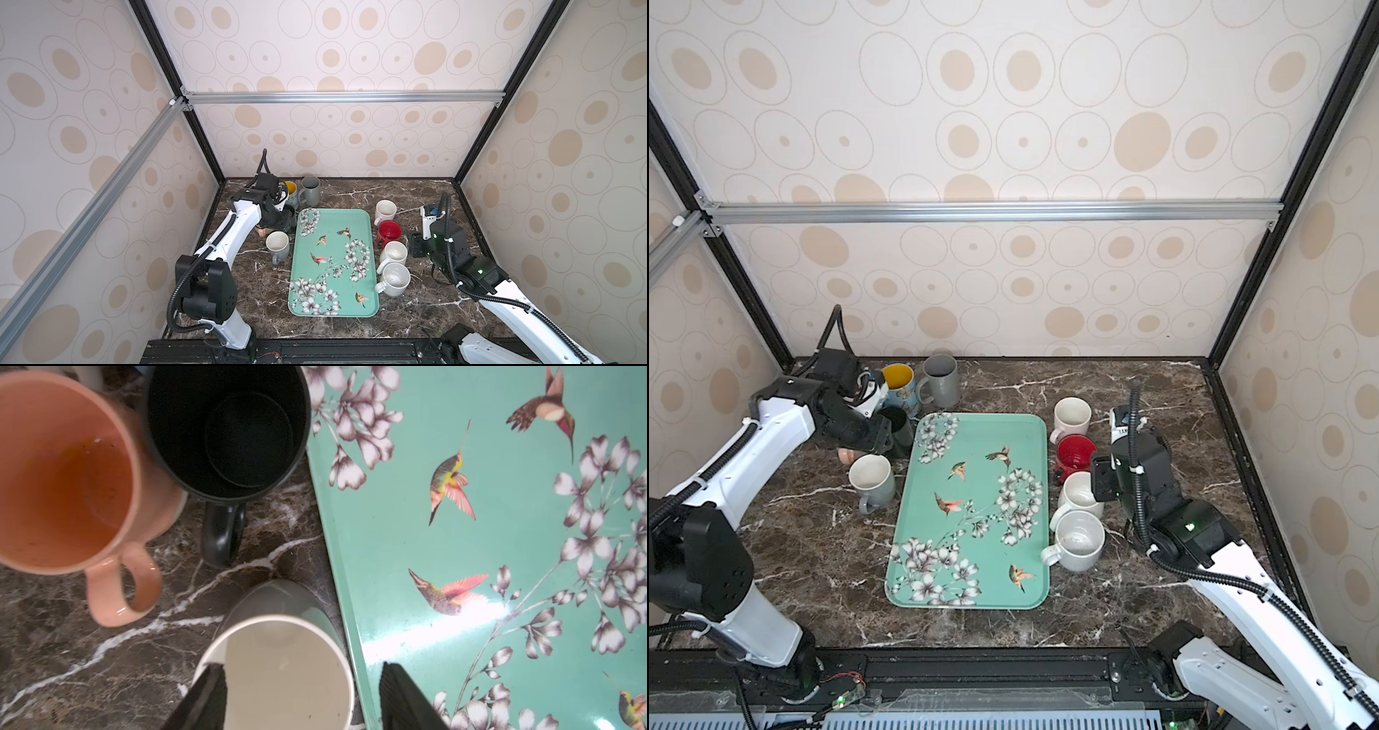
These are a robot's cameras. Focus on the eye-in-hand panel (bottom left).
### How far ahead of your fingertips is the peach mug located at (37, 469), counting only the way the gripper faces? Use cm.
The peach mug located at (37, 469): 10.9cm.

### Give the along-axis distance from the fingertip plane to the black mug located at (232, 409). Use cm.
It's 16.9cm.

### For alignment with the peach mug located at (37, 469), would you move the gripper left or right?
Left.

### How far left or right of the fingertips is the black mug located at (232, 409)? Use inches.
About 2.1in left, I think.

